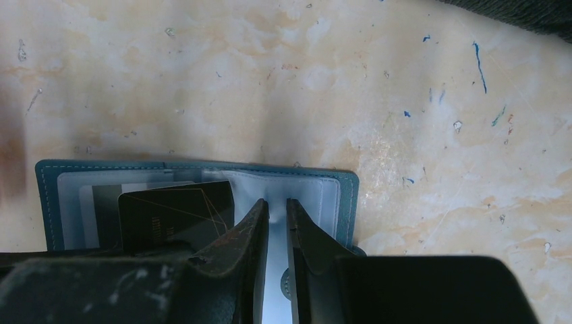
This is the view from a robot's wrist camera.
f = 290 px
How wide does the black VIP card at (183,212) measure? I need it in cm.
Approximately 2.7 cm.
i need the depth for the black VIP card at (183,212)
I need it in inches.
Its depth is about 5.7 in.
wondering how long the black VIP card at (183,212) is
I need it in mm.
Approximately 53 mm.
